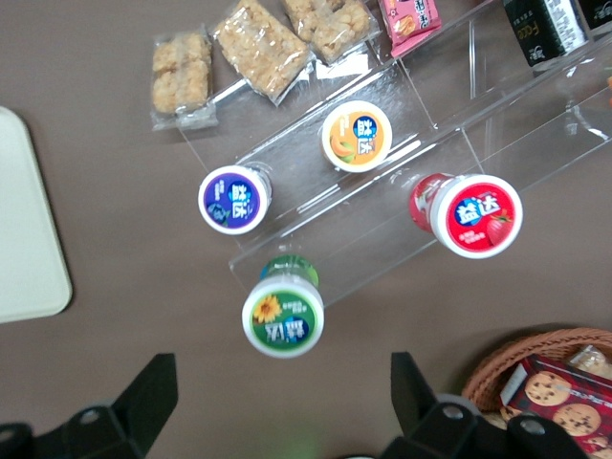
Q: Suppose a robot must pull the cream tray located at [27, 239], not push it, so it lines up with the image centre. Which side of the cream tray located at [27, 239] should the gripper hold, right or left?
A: Right.
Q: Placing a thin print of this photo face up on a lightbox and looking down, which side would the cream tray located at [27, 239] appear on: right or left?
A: Left.
